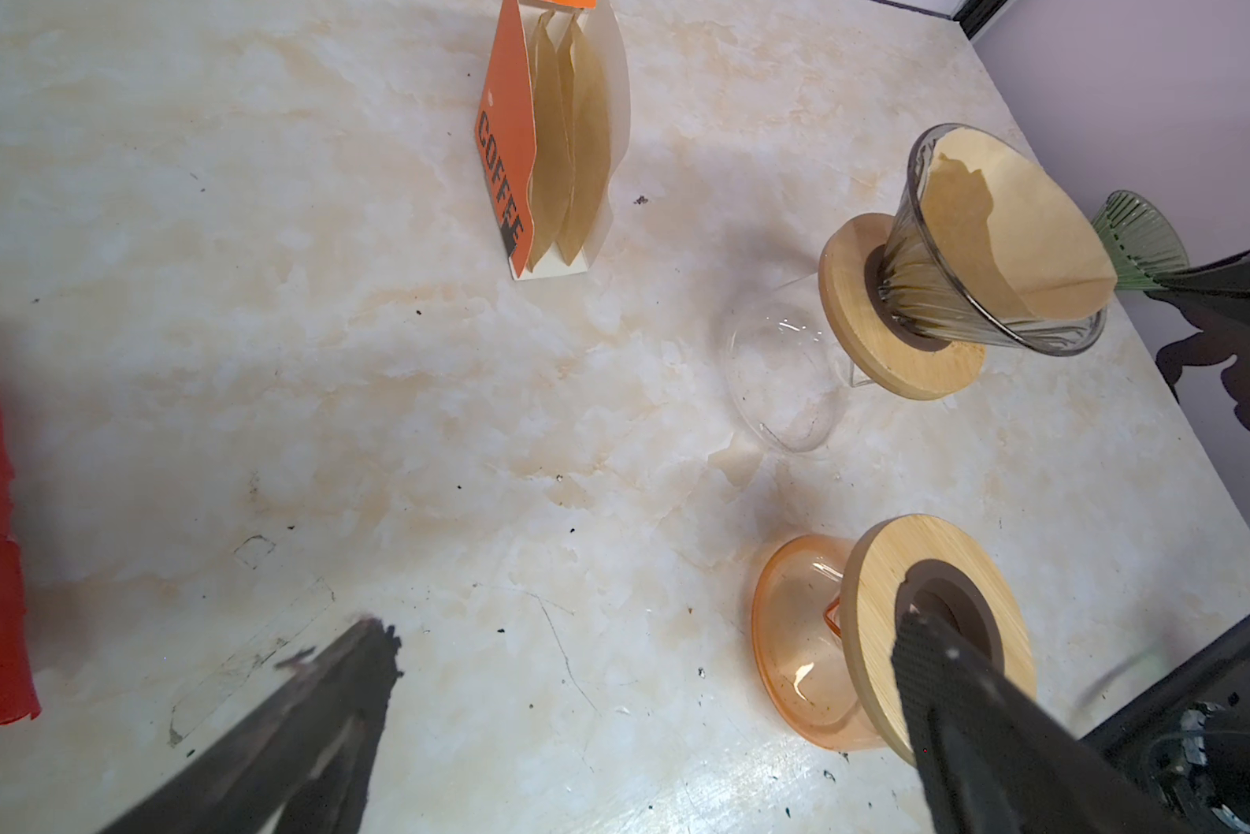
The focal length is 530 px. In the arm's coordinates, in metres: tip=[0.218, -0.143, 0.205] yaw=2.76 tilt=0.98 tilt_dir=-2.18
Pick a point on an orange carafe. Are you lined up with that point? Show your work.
Orange carafe: at (808, 638)
Going straight down, the gripper lands at: (504, 651)
Offset right in the picture ≈ 0.177 m
Offset up in the picture ≈ 0.004 m
Picture right, in the arm's axes = (cos(yaw), sin(yaw)) = (cos(2.76), sin(2.76)) = (-0.928, 0.372)
Picture up, in the arm's axes = (-sin(yaw), cos(yaw)) = (-0.372, -0.928)
Move = offset right × picture right + offset up × picture up = 0.177 × (-0.928, 0.372) + 0.004 × (-0.372, -0.928) = (-0.166, 0.062) m
Target = tip + move = (0.218, -0.143) + (-0.166, 0.062) = (0.052, -0.081) m
Distance to move = √((-0.166)² + 0.062²) = 0.177 m
Lined up (within 0.02 m)? 0.177 ≥ 0.02, so no
